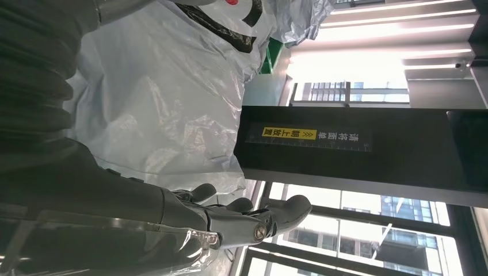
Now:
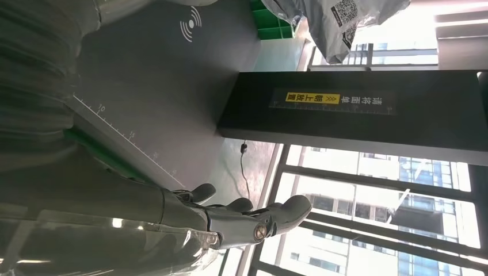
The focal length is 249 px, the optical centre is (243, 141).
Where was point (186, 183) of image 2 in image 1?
hidden
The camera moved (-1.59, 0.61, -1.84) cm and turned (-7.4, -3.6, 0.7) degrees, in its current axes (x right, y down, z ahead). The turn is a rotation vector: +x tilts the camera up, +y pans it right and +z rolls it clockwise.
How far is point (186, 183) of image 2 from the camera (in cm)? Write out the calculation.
Match in image 1: hidden, so can't triangulate
Depth by eye: about 40.2 cm
